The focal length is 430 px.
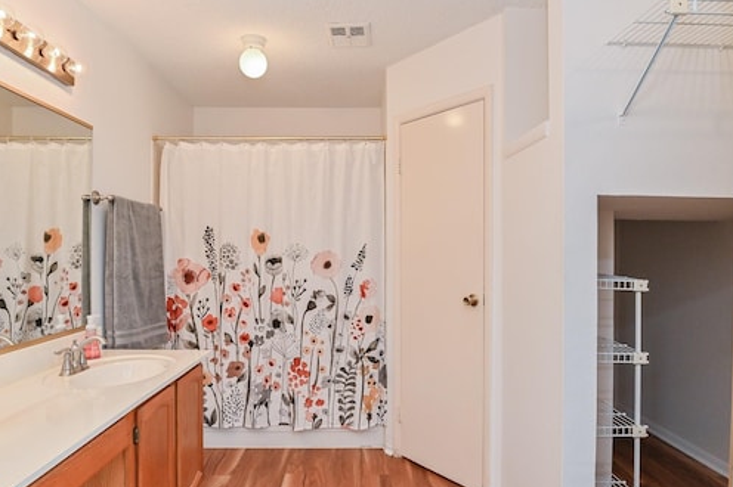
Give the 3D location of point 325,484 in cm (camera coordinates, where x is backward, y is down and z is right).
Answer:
(-234, 136, -23)

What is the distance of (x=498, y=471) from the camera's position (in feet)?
7.16

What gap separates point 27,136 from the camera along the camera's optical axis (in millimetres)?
1666

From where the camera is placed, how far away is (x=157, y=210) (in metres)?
2.67

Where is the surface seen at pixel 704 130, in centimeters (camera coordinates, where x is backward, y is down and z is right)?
(-158, -40, 119)

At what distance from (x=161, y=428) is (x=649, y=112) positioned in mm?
2150

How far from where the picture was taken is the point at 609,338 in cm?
195

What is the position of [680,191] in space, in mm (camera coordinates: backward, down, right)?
(-1578, -182, 1114)

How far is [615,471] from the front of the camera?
2.44 meters

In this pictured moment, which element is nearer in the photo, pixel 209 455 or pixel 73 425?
pixel 73 425

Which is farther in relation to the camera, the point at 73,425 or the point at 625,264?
the point at 625,264

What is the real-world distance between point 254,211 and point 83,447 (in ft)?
6.15

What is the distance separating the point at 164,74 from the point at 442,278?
2.26 meters

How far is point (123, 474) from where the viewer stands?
1368 mm

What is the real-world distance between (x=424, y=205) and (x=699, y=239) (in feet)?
5.23

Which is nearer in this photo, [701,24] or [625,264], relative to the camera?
[701,24]

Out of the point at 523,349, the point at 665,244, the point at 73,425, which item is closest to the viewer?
the point at 73,425

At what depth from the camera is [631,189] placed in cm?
158

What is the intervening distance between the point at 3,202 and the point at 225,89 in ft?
6.32

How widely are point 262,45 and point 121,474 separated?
2212mm

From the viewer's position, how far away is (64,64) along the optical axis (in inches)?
72.9

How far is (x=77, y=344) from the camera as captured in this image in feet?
5.65

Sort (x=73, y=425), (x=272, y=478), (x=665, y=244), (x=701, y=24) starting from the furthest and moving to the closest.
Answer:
(x=665, y=244)
(x=272, y=478)
(x=701, y=24)
(x=73, y=425)
